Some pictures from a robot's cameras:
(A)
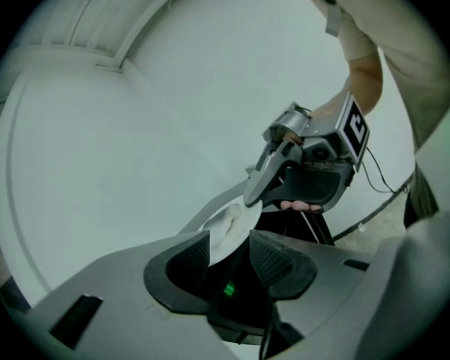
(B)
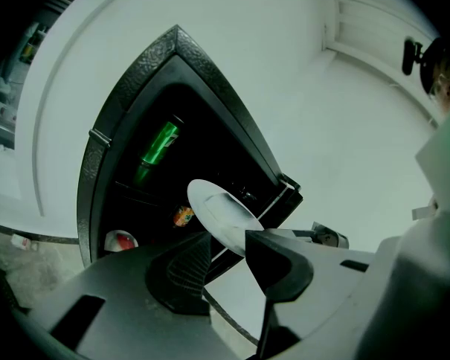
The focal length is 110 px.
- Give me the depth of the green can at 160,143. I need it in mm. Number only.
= 200
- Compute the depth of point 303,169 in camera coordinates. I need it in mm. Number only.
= 552
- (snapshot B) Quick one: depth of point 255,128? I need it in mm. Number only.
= 139
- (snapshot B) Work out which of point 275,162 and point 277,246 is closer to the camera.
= point 277,246
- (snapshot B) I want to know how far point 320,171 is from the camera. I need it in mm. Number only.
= 508
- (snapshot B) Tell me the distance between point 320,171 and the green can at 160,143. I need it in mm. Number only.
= 722
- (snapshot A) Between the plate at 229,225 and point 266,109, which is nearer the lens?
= plate at 229,225
